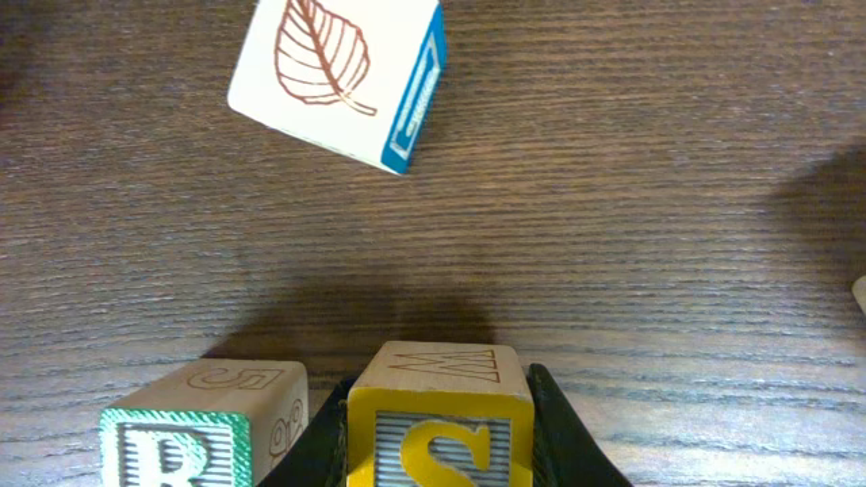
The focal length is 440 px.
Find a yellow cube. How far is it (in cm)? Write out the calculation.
Pixel: (440, 398)
Endpoints: (348, 413), (533, 413)
Apparent size = 533 − 348 = 185 px
True size ≈ 3.2 cm
Distance = focal length × true size ÷ apparent size = 440 × 3.2 ÷ 185 = 7.6 cm
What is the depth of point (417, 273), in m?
0.110
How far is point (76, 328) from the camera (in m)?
0.117
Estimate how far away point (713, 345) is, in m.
0.105
